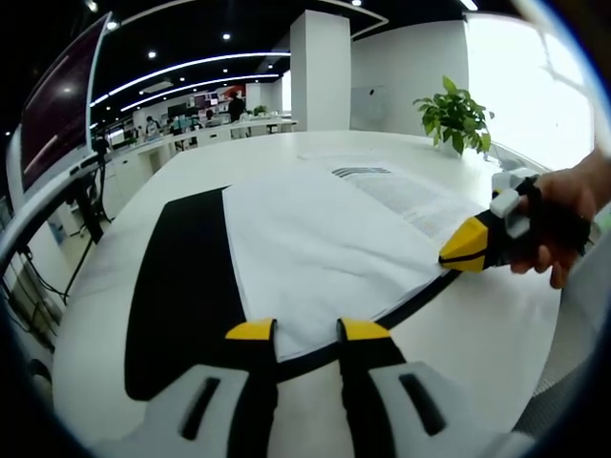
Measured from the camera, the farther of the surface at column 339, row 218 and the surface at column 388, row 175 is the surface at column 388, row 175.
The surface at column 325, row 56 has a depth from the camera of 80.3 in.
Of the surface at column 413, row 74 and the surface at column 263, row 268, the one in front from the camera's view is the surface at column 263, row 268.
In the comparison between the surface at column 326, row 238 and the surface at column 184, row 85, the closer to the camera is the surface at column 326, row 238.
